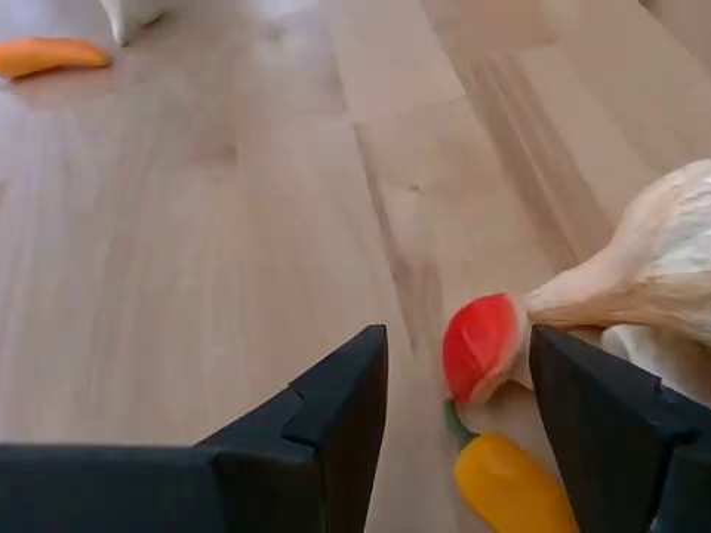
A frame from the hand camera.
Q: When the yellow-orange pepper located at (510, 481) is dragged toward the photo's centre, which side of it trails, right or left?
A: right
Q: Would the test x > width / 2 evaluate to true for the white garlic bulb?
A: yes
Q: Seen from behind a backlit sign showing this photo, does the yellow-orange pepper located at (510, 481) appear to the left or right of the white garlic bulb?
A: right
Q: Viewed upside down, would the yellow-orange pepper located at (510, 481) look lower in the photo than the white garlic bulb?
A: no
